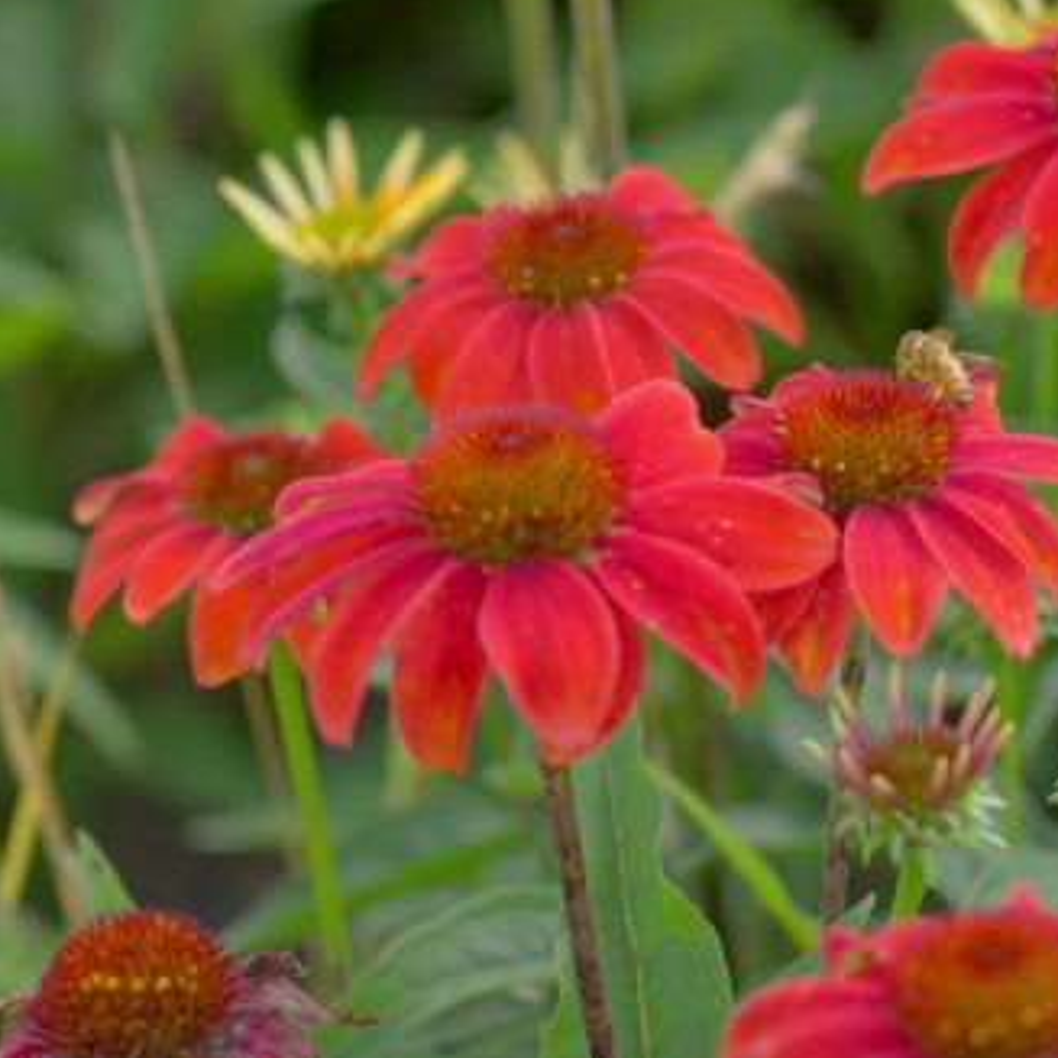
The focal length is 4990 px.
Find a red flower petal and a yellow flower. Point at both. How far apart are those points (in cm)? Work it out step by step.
Red flower petal: pixel (739, 529), depth: about 67.6 cm
Yellow flower: pixel (341, 202), depth: about 89.7 cm
Difference in the image plane: about 8.6 cm
Depth difference = 89.7 - 67.6 = 22.1 cm
Total distance = sqrt(difference in the image plane^2 + depth difference^2) = sqrt(8.6^2 + 22.1^2) = 23.7 cm
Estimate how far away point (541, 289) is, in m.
0.804
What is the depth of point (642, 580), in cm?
67.3
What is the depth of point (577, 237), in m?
0.807
